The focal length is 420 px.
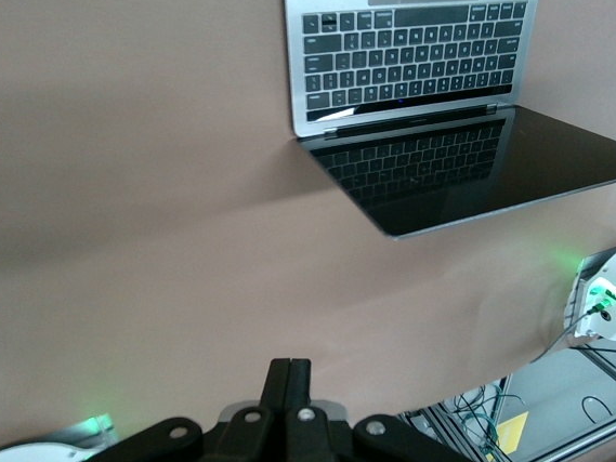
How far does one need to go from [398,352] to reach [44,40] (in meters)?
0.622

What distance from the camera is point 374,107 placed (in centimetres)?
46.2

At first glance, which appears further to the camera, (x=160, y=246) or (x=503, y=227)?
(x=503, y=227)

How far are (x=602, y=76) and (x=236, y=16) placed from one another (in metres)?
0.506

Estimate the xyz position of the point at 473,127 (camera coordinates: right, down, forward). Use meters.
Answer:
(0.184, -0.116, 0.460)

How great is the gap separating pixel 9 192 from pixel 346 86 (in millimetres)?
337

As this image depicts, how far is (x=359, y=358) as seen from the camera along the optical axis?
2.190ft

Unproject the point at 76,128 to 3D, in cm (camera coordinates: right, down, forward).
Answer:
(-20.6, -9.2, 37.5)

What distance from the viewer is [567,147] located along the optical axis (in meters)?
0.394

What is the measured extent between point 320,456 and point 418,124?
439 mm

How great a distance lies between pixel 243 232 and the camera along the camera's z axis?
1.594 feet

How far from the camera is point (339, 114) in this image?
45.2 cm

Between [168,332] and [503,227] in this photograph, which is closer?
[168,332]

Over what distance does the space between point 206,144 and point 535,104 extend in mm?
431

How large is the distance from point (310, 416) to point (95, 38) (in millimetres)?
360

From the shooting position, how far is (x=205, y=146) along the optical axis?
0.422 m

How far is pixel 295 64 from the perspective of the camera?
1.343 feet

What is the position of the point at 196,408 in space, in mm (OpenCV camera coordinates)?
(-156, 249, 594)

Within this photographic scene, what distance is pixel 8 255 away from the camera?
407 millimetres

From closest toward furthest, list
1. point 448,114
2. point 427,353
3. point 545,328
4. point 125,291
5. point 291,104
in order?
point 291,104, point 125,291, point 448,114, point 427,353, point 545,328

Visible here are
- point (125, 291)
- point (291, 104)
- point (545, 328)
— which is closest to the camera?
point (291, 104)

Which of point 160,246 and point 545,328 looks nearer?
point 160,246

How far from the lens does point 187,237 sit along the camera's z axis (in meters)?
0.464
